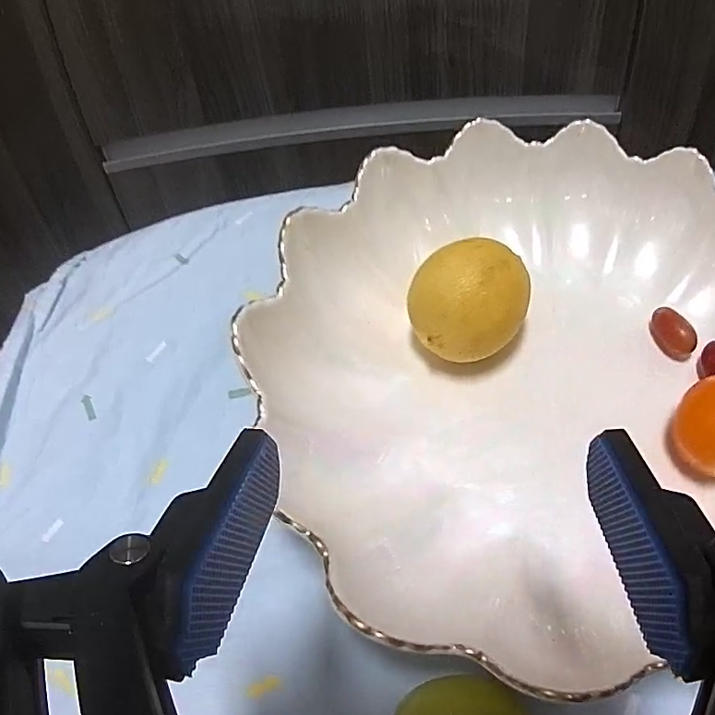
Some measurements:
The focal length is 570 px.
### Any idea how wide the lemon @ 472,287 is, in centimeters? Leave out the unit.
5.7

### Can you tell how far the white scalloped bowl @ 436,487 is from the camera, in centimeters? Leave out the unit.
23.3

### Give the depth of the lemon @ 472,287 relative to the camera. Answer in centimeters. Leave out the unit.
24.2

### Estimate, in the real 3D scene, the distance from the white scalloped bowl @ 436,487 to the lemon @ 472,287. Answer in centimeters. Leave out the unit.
8.7

